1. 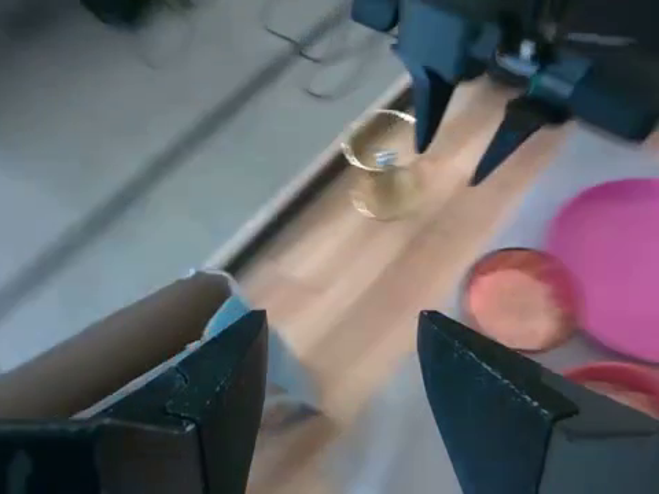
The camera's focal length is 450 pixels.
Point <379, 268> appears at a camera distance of fifty-two centimetres.
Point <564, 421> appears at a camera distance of six centimetres.
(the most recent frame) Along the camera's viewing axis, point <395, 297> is fifty centimetres out.
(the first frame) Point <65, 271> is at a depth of one hundred sixty-two centimetres.
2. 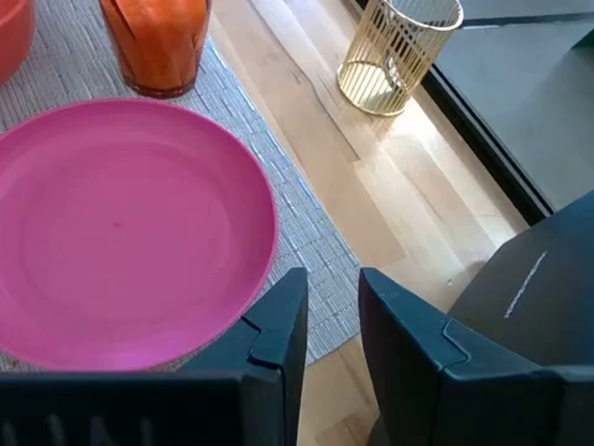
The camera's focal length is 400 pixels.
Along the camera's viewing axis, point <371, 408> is twenty-six centimetres out.
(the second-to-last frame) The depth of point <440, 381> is nine centimetres.
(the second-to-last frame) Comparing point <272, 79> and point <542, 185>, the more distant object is point <272, 79>.
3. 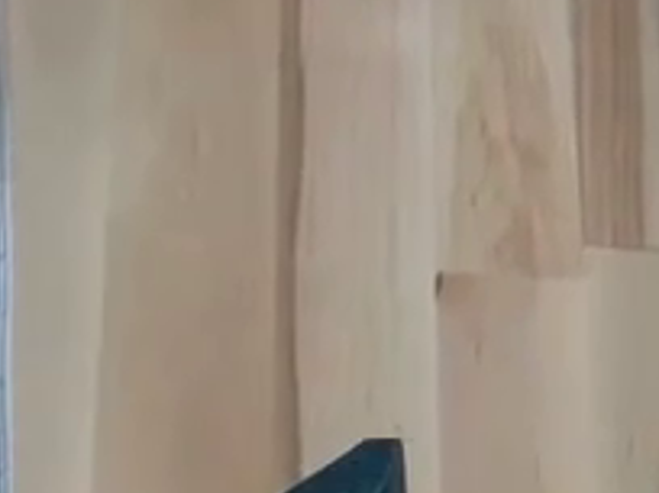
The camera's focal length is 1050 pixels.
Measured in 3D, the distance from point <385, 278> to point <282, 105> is six centimetres.
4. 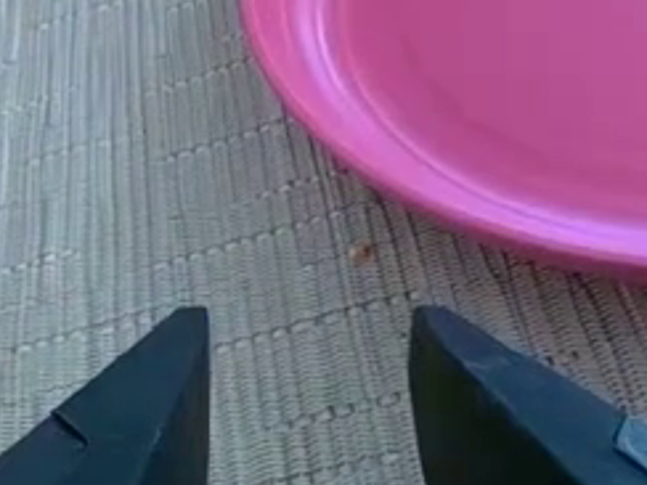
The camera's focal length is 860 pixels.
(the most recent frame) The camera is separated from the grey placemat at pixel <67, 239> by twenty centimetres.
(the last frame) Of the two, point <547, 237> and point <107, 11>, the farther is point <107, 11>.
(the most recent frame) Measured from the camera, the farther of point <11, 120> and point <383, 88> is point <11, 120>.
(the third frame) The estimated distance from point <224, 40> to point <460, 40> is seven centimetres.
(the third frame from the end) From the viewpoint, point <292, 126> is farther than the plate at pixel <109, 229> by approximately nine centimetres.
